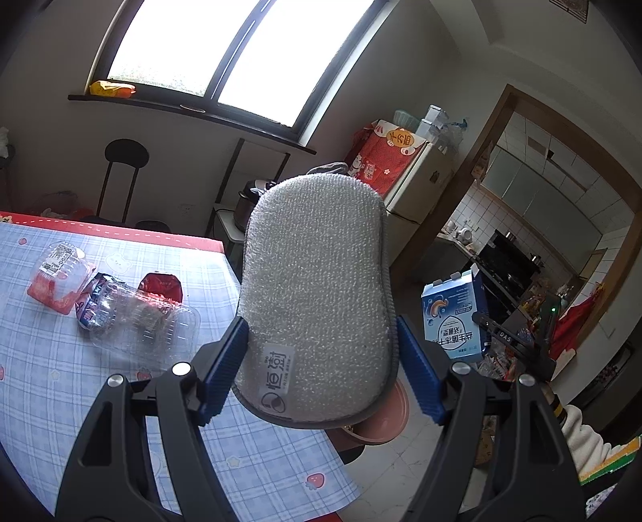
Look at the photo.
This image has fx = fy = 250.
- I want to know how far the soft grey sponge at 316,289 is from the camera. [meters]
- Roughly 0.107 m.
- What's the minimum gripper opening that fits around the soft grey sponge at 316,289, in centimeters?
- Roughly 7.1 cm.
